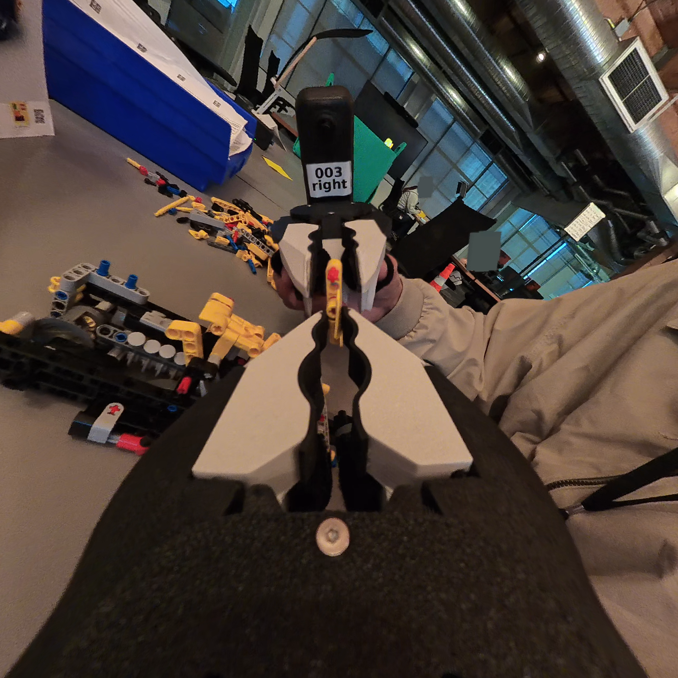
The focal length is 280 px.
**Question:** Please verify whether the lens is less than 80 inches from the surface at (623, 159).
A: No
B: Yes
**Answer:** A

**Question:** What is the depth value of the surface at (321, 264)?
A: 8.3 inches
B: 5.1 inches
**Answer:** A

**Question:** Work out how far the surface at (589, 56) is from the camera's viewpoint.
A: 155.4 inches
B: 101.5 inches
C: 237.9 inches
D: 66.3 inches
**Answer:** B

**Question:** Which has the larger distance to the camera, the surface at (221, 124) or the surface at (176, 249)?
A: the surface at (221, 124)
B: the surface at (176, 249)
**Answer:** A

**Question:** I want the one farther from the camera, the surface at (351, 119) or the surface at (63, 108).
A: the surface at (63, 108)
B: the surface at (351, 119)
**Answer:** A

